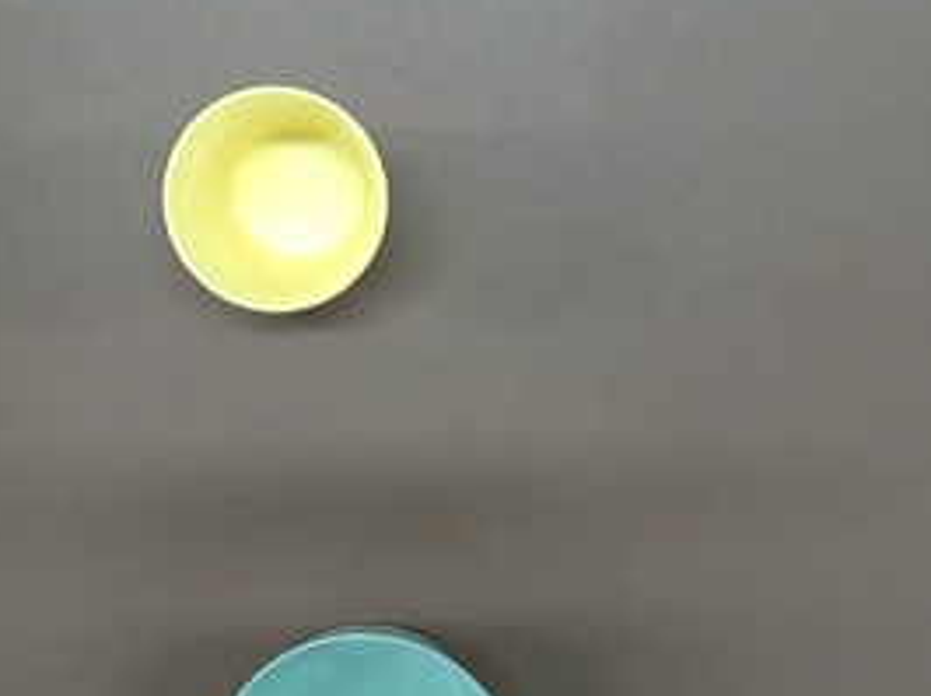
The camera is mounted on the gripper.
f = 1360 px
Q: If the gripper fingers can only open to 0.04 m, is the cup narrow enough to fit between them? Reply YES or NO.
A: NO
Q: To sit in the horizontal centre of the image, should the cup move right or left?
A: right
